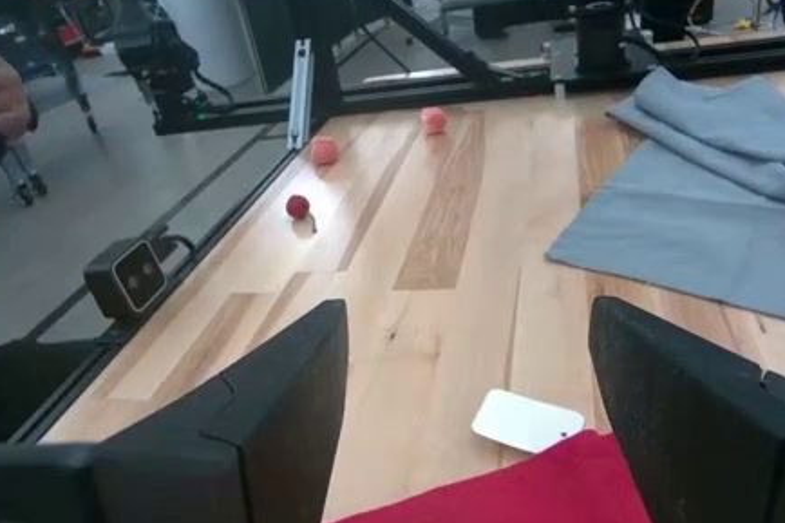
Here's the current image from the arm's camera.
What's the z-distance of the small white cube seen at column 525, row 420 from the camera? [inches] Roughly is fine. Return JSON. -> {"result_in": 12}
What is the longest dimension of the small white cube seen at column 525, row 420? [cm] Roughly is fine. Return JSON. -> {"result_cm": 5}
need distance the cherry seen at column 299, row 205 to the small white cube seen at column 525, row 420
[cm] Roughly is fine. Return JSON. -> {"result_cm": 32}
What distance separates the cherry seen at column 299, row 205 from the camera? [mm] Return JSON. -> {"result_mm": 544}
